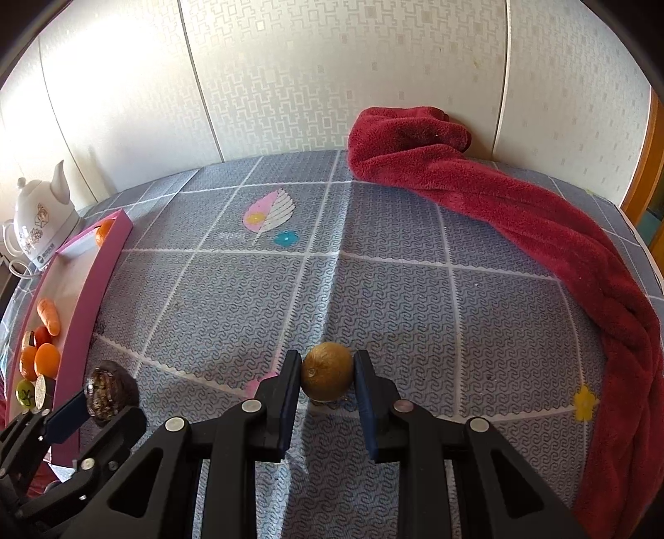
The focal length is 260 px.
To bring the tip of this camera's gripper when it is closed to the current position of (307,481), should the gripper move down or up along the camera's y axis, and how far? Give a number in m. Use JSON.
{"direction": "down", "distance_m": 0.055}

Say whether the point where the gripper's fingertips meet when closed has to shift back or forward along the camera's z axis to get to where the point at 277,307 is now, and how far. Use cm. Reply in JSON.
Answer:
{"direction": "forward", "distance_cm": 3.1}

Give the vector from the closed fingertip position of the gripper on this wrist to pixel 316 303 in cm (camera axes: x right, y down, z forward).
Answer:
(-0.7, -2.8, 2.9)

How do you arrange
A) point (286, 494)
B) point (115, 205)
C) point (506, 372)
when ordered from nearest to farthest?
point (286, 494)
point (506, 372)
point (115, 205)

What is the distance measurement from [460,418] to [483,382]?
2.5 centimetres

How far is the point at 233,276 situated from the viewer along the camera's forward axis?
0.588 ft

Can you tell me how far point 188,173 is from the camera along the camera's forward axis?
31.9cm

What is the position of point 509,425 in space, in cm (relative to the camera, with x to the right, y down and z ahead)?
(9.8, 7.3, 9.7)

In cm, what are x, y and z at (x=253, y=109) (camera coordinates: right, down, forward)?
(-9.4, -23.4, 26.0)

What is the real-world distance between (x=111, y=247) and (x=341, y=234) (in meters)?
0.253

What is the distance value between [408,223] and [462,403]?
14.1cm

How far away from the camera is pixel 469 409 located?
0.107m

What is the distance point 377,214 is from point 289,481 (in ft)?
0.655

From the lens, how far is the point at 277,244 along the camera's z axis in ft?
0.641

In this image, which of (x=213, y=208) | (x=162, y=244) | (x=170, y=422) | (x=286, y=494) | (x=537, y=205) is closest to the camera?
(x=170, y=422)

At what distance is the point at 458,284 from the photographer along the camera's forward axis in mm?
154

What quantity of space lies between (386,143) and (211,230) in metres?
0.177

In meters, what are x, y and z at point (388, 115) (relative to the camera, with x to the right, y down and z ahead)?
(0.065, -0.181, 0.215)

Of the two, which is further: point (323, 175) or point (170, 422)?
point (323, 175)

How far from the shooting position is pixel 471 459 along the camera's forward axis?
0.052 metres

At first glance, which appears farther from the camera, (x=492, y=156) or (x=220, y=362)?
(x=492, y=156)

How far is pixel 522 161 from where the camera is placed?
249 millimetres

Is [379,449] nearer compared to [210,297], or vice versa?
[379,449]

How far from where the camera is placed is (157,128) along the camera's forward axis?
0.890 ft

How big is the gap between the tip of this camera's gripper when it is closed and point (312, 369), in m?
0.024

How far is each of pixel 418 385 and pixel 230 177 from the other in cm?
30.2

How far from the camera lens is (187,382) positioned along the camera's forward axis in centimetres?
13.3
